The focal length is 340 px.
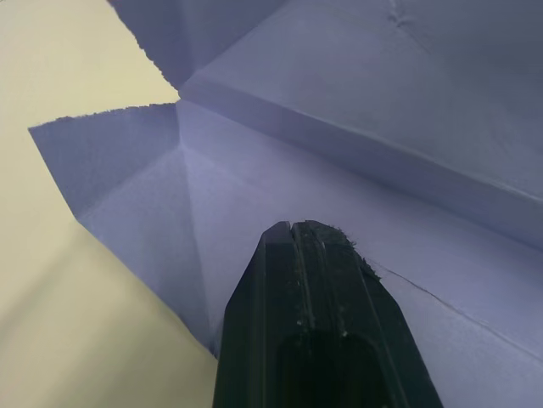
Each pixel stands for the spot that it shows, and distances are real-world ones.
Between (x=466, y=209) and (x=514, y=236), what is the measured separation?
0.046ft

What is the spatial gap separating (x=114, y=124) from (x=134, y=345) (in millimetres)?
68

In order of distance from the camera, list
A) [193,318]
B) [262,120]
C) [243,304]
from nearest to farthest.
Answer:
[243,304] → [193,318] → [262,120]

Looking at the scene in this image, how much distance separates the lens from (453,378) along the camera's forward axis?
77 mm

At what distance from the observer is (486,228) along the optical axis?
0.095 metres

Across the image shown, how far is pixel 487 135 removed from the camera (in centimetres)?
9.6

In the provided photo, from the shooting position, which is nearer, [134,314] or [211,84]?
[134,314]

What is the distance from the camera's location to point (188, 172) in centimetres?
11.6

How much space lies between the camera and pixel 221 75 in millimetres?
127

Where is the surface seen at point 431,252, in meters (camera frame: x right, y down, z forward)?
(0.045, 0.014, 0.094)

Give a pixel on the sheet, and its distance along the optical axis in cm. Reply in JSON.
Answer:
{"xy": [381, 127], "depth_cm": 10.4}

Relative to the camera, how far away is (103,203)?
0.337 feet

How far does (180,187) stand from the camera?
11.2 cm

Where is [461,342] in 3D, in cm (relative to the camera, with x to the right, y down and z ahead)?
(4.7, 3.5, 8.2)

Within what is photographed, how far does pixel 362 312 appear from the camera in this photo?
0.192 feet

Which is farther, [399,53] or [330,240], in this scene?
[399,53]

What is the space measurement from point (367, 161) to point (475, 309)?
0.051 meters
